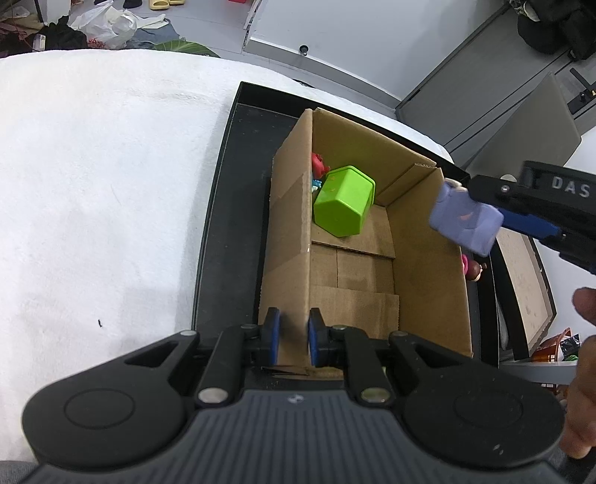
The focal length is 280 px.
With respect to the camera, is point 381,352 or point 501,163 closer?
point 381,352

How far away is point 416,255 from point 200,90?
32.2 cm

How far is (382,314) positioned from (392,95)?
1.488 meters

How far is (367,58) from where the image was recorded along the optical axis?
1126 millimetres

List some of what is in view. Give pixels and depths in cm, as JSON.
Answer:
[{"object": "black tray", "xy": [220, 238], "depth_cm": 24.1}, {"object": "green cup", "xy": [344, 207], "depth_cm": 24.4}, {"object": "cardboard box", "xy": [428, 282], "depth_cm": 24.8}, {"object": "white cloth", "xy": [93, 194], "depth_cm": 20.5}]

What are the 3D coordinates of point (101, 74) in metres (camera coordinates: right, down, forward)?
(-0.252, -0.229, 0.242)

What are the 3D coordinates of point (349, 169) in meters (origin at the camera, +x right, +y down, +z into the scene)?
(0.054, -0.077, 0.260)

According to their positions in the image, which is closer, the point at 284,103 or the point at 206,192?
the point at 206,192

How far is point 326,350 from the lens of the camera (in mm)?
97

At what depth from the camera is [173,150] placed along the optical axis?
0.255m

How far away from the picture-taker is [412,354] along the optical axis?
3.00 inches

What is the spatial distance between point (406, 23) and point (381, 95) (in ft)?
1.574

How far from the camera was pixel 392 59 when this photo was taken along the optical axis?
3.641 ft

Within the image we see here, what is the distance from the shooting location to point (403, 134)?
0.437 meters

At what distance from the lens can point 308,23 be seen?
96.3 centimetres

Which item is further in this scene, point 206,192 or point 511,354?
point 511,354

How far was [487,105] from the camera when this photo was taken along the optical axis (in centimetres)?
84.8

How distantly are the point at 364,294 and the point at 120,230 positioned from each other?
0.238 meters
